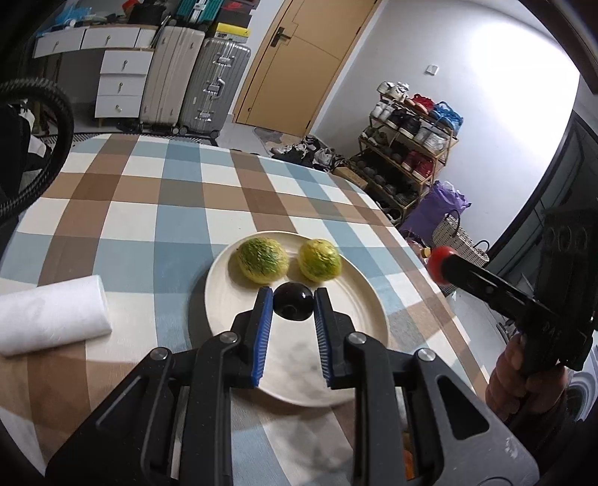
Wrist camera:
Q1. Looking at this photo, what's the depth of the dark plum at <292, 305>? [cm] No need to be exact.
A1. Estimated at 12 centimetres.

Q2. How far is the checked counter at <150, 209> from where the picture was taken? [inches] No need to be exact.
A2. Maybe 11 inches.

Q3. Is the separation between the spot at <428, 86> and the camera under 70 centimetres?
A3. no

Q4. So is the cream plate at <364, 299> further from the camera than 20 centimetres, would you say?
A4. yes

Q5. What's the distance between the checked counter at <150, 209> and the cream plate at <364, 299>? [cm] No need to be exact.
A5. Somewhere around 32 centimetres.

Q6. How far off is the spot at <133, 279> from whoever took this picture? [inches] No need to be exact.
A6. It's 8 inches away.

